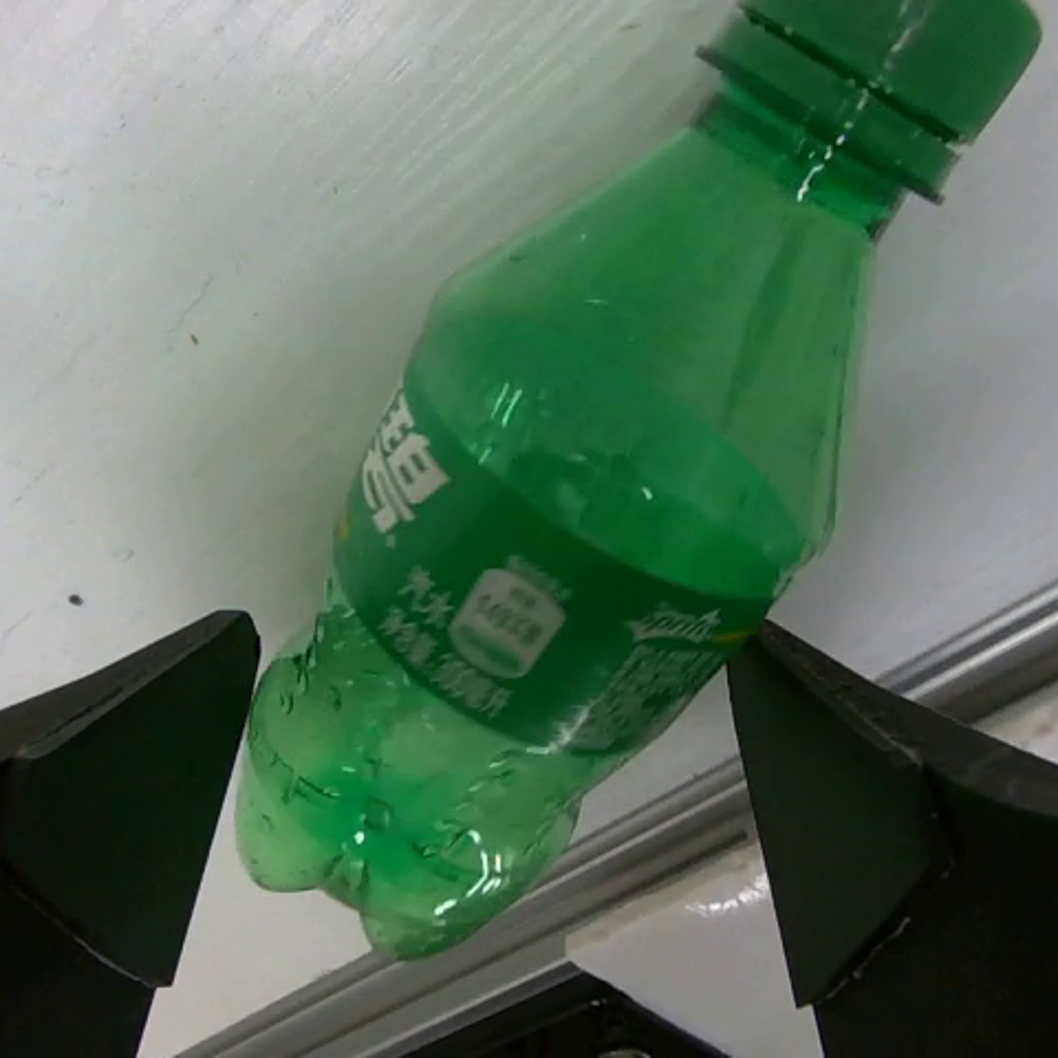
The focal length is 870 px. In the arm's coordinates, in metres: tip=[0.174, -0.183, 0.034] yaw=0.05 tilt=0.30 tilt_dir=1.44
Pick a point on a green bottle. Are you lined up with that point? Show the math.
Green bottle: at (580, 596)
Going straight down, the gripper lands at: (487, 634)
Gap right in the image ≈ 0.011 m
Gap up in the image ≈ 0.035 m
Image right, in the arm's axes = (cos(yaw), sin(yaw)) = (cos(0.05), sin(0.05)) = (0.999, 0.050)
Image up, in the arm's axes = (-sin(yaw), cos(yaw)) = (-0.050, 0.999)
Move = gap right · image right + gap up · image up = 0.011 · (0.999, 0.050) + 0.035 · (-0.050, 0.999) = (0.009, 0.036) m
Goal = tip + move = (0.174, -0.183) + (0.009, 0.036) = (0.183, -0.147) m
Distance to move = √(0.009² + 0.036²) = 0.037 m
Lined up (within 0.02 m)? 0.037 ≥ 0.02, so no
